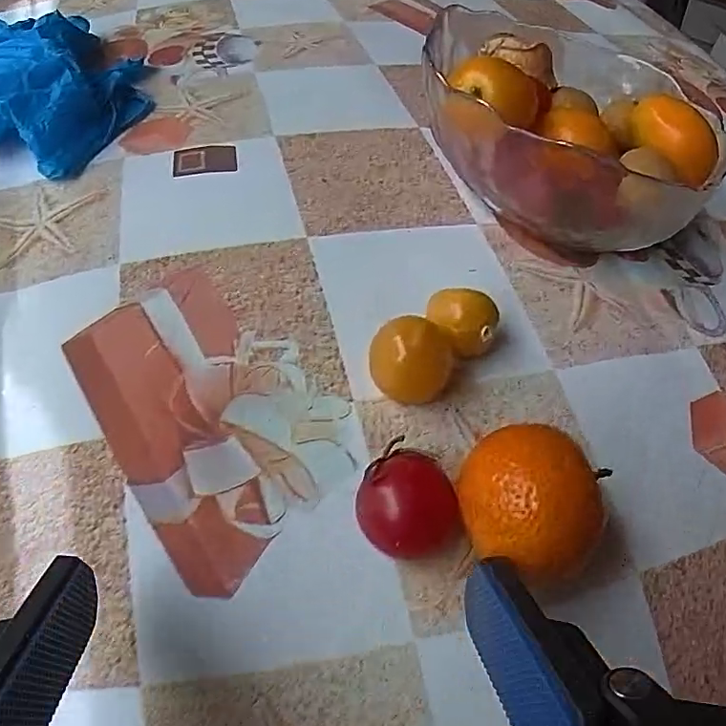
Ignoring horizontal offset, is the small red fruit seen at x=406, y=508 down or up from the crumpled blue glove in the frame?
down
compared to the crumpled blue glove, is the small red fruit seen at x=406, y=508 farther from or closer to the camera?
closer
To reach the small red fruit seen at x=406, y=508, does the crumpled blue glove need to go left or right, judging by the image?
right
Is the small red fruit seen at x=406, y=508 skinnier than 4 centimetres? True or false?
true
